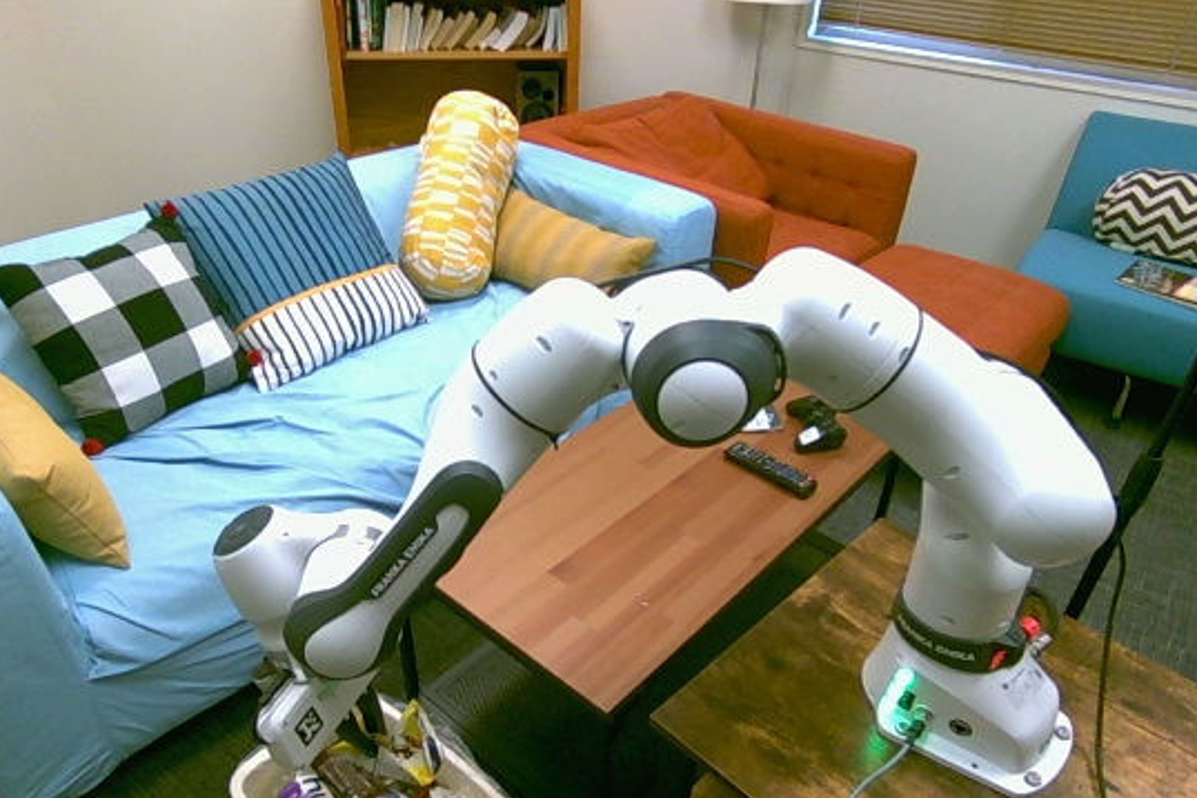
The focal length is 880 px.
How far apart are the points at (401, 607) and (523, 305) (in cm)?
28.5
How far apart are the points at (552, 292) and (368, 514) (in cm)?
30.5
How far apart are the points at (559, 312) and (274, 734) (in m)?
0.515
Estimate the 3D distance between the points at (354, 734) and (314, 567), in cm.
26.3
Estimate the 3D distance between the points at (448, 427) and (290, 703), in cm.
35.4
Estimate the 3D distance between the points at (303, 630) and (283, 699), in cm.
16.7
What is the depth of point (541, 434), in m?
0.768
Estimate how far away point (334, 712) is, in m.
0.941
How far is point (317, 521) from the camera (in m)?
0.858
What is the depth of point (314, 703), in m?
0.919
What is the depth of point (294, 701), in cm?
89.3
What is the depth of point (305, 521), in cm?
85.4
